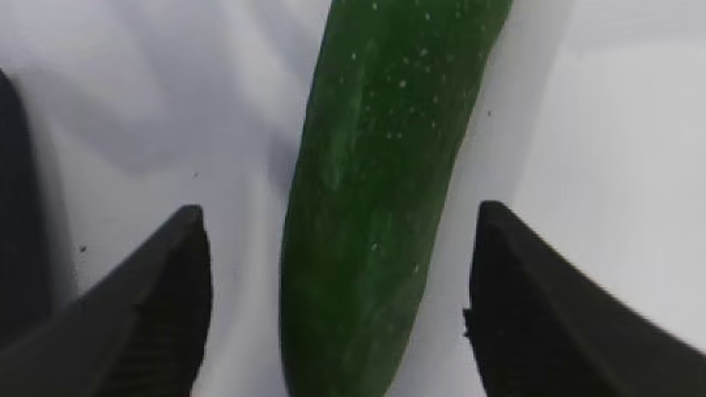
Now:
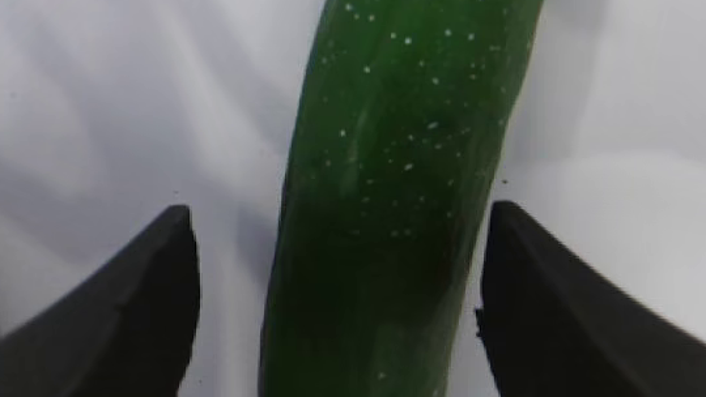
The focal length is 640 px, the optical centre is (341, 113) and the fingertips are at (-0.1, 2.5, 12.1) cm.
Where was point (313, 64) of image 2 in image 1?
[332, 1]
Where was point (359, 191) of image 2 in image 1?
[363, 102]
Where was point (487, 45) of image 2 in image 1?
out of view
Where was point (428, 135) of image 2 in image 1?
[420, 59]
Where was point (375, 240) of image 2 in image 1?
[374, 141]
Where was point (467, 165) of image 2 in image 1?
[450, 86]
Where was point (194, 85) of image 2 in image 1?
[237, 28]
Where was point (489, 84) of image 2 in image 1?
[471, 22]
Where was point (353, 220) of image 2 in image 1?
[358, 124]
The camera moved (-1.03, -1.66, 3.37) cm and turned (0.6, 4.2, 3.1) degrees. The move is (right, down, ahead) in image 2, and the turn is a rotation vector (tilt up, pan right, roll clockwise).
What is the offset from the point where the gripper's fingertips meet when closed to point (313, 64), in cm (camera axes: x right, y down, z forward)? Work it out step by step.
Match in image 1: (332, 1)
Lens distortion: small
With the camera's turn undone = (332, 1) rotated by (-0.6, -4.2, -3.1) degrees = (279, 9)
Disparity in y = 9 - 64 = -55 px
Pixels from centre = 9 - 113 = -104 px
Depth = (focal length * move down - pixels from centre * move ahead) / disparity = (640 * (-1.66) - (-104) * 3.37) / (-55) = (-1062.4 - (-350.48)) / (-55) = -711.92 / (-55) = 12.9 cm
Right of the camera = (x - centre x) * depth / focal length = (313 - 341) * 12.9 / 640 = -0.6 cm
Down from the camera = (y - centre y) * depth / focal length = (64 - 113) * 12.9 / 640 = -1.0 cm
Offset = (right, down, depth) - fingertips = (-0.6, -1.0, 12.9) - (-0.1, 2.5, 12.1) = (-0.5, -3.5, 0.8) cm
Would the fingertips close on that exact spot? no
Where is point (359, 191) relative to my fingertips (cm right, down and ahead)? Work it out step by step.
Match in image 1: (363, 102)
Lens distortion: small
With the camera's turn undone = (363, 102) rotated by (-0.6, -4.2, -3.1) degrees = (316, 109)
Disparity in y = 109 - 191 = -82 px
Pixels from centre = 109 - 113 = -4 px
Depth = (focal length * move down - pixels from centre * move ahead) / disparity = (640 * (-1.66) - (-4) * 3.37) / (-82) = (-1062.4 - (-13.48)) / (-82) = -1048.92 / (-82) = 12.8 cm
Right of the camera = (x - centre x) * depth / focal length = (359 - 341) * 12.8 / 640 = 0.4 cm
Down from the camera = (y - centre y) * depth / focal length = (191 - 113) * 12.8 / 640 = 1.6 cm
Offset = (right, down, depth) - fingertips = (0.4, 1.6, 12.8) - (-0.1, 2.5, 12.1) = (0.5, -0.9, 0.7) cm
Would the fingertips close on that exact spot? maybe
